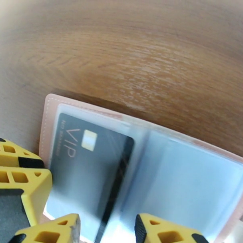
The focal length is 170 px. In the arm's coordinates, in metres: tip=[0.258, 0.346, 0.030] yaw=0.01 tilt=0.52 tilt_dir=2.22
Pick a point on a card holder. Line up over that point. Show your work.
Card holder: at (45, 120)
Where the gripper would land: (125, 203)
Gap right in the image ≈ -0.064 m
Gap up in the image ≈ 0.056 m
Image right, in the arm's axes = (cos(yaw), sin(yaw)) = (cos(0.01), sin(0.01)) = (1.000, 0.010)
Image up, in the arm's axes = (-sin(yaw), cos(yaw)) = (-0.010, 1.000)
Move = gap right × image right + gap up × image up = -0.064 × (1.000, 0.010) + 0.056 × (-0.010, 1.000) = (-0.065, 0.055) m
Target = tip + move = (0.258, 0.346) + (-0.065, 0.055) = (0.193, 0.401) m
Length of the move = √((-0.065)² + 0.055²) = 0.085 m
Lined up before moving (within 0.02 m)? 0.085 ≥ 0.02, so no
